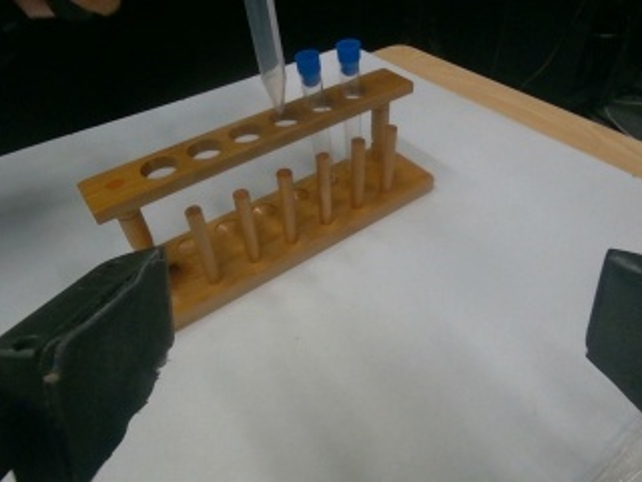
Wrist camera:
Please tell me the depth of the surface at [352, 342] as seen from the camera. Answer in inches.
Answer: Maybe 10.5 inches.
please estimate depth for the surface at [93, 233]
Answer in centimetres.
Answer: The camera is 35.4 centimetres from the surface at [93, 233].
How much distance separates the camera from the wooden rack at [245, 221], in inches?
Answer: 10.7 inches from the camera.
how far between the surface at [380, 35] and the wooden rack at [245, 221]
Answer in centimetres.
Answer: Close to 143.9 centimetres.
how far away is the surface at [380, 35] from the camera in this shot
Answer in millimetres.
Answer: Maybe 1502 millimetres.
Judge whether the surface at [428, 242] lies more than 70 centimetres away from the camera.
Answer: nope
